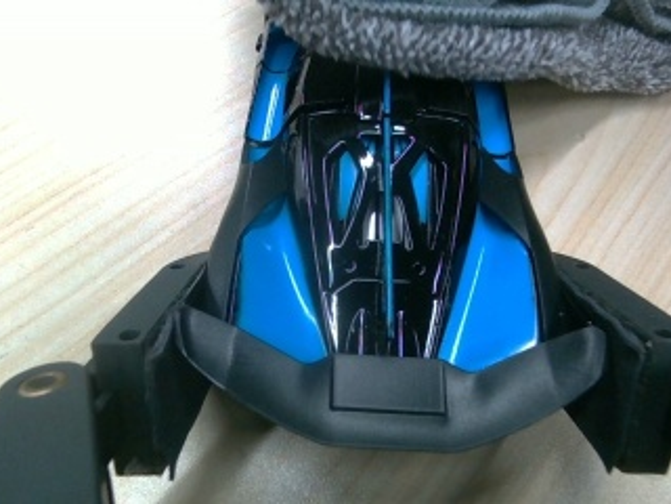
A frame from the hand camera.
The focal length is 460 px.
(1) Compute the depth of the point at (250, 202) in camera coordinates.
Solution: 8.1cm
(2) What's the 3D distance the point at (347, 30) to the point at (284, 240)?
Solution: 4.1cm
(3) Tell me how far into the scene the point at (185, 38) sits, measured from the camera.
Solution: 15.9cm
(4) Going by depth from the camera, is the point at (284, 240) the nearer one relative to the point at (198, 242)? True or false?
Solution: true
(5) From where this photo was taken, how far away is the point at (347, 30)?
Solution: 8.5cm
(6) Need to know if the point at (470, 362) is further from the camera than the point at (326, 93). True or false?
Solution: false
